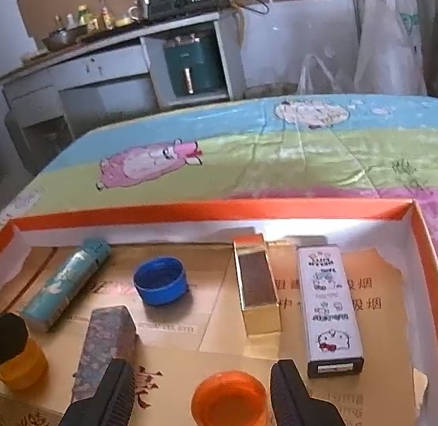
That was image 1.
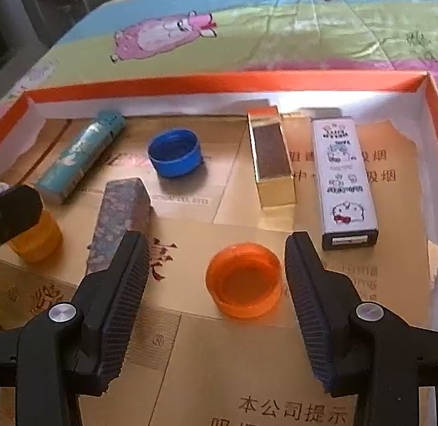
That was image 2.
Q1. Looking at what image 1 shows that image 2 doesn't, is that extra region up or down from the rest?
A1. up

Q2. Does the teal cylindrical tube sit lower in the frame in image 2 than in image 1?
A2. no

